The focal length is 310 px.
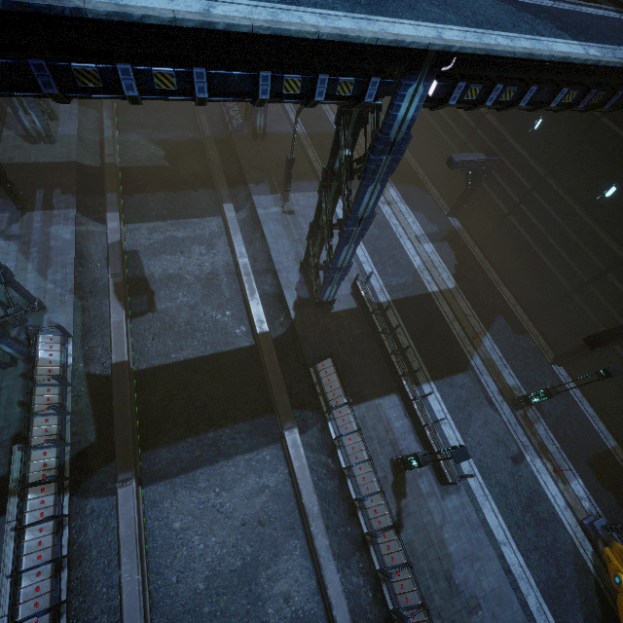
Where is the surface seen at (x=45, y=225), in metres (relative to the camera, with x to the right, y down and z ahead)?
(-14.22, -4.60, 16.64)

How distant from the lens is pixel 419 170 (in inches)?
1013

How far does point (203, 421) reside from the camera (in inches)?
561

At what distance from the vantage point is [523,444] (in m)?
15.4

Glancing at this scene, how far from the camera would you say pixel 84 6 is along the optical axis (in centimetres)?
464

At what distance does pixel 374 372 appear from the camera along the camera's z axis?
15.8m

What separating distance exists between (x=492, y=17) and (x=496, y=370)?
15.2 meters

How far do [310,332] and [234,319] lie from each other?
14.1ft

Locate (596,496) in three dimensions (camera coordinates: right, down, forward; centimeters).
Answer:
(1345, 876, 1471)

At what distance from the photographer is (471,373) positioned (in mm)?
16859

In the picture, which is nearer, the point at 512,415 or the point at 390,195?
the point at 512,415

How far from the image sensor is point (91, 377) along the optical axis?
14.0 metres

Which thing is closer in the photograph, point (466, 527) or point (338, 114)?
point (338, 114)

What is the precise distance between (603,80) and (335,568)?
18.8m

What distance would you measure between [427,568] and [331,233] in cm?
1398

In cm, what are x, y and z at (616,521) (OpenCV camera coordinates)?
(1402, 964, 1431)

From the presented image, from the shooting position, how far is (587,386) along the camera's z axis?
17.3 m

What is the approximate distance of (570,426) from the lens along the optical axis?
1633 cm

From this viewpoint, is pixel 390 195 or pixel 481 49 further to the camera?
pixel 390 195

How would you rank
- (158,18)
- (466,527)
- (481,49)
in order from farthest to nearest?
1. (466,527)
2. (481,49)
3. (158,18)

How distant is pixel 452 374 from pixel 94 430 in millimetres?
17003

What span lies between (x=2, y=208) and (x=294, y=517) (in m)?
21.5

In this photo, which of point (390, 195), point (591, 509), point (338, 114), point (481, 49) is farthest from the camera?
point (390, 195)
